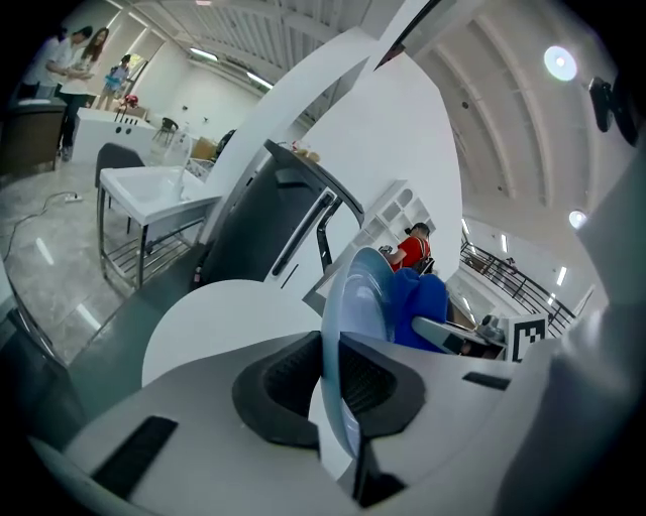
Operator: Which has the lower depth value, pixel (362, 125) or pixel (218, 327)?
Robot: pixel (218, 327)
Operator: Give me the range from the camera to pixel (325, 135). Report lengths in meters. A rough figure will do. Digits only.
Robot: 1.6
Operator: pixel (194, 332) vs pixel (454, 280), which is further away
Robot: pixel (454, 280)
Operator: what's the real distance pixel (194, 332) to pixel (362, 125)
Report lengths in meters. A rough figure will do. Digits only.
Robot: 2.4
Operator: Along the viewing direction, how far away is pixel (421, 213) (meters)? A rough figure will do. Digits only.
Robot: 2.1
